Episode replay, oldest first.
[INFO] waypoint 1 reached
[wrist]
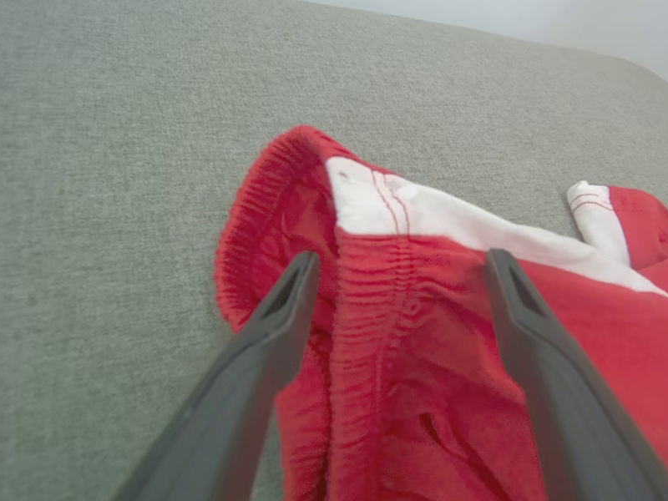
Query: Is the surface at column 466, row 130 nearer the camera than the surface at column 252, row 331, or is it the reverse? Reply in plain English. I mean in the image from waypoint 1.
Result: Of the surface at column 466, row 130 and the surface at column 252, row 331, the camera is closer to the surface at column 252, row 331.
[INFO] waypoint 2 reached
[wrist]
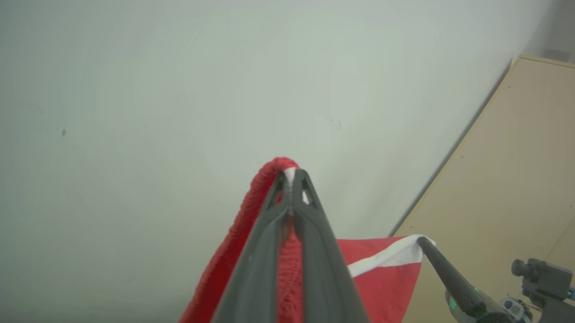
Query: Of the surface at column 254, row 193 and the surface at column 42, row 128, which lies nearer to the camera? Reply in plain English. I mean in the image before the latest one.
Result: The surface at column 254, row 193 and the surface at column 42, row 128 differ in depth, and the closer of them is the surface at column 254, row 193.
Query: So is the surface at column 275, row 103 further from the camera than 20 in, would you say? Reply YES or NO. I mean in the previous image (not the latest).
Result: NO
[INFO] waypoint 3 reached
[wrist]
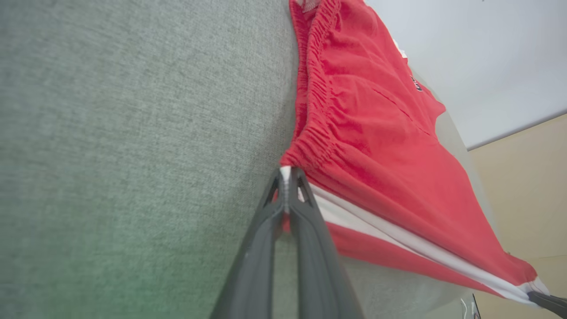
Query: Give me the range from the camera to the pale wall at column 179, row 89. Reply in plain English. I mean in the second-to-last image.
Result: In camera coordinates, the pale wall at column 179, row 89 has a depth of 14.2 in.
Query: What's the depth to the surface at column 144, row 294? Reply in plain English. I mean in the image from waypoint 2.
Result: Looking through the camera, the surface at column 144, row 294 is about 18.8 in away.
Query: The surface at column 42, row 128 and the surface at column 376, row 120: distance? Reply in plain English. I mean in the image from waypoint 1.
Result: The real-world distance between the surface at column 42, row 128 and the surface at column 376, row 120 is approximately 5.8 in.
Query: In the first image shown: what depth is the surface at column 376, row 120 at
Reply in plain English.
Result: The surface at column 376, row 120 lies at roughly 8.8 in from the camera.
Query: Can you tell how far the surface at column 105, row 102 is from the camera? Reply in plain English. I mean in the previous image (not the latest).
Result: Relative to the camera, the surface at column 105, row 102 sits at a depth of 12.2 in.
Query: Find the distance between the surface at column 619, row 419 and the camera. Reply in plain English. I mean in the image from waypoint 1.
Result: Looking through the camera, the surface at column 619, row 419 is about 2.2 in away.
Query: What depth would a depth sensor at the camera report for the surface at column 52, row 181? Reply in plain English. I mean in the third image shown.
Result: The depth of the surface at column 52, row 181 is 2.9 in.
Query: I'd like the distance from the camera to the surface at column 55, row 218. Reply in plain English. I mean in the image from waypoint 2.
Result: Judging by eye, the surface at column 55, row 218 is 12.7 in from the camera.
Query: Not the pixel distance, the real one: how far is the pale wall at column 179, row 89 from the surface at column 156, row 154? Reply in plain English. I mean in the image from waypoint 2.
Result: In the real scene, the pale wall at column 179, row 89 and the surface at column 156, row 154 are separated by 4.8 in, point to point.
